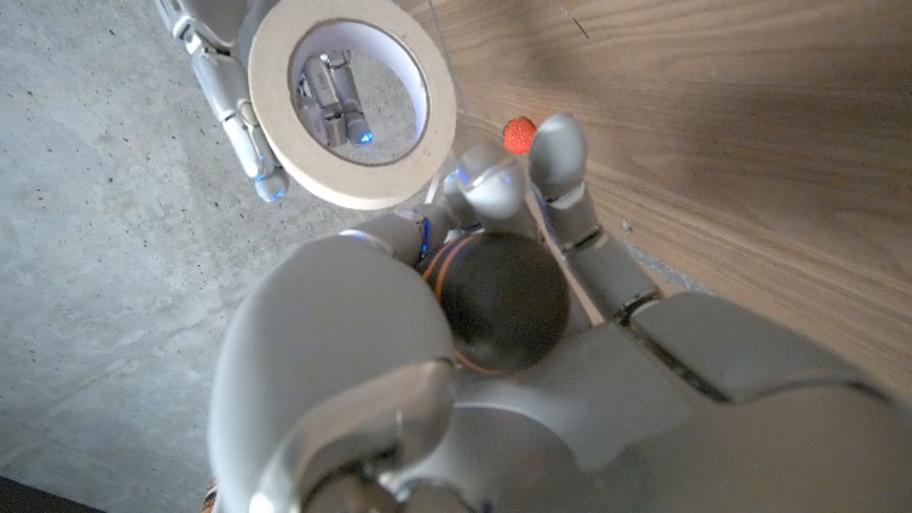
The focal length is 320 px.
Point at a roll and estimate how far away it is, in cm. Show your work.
Position in the image: (308, 27)
Opposite edges: (254, 104), (455, 104)
Span in pixels = 455 - 254 = 201 px
Physical span ≈ 11.2 cm
Depth = focal length · physical span / span in pixels = 320 · 11.2 / 201 = 17.8 cm
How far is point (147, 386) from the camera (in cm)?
93.3
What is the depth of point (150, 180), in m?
0.717
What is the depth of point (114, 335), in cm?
84.1
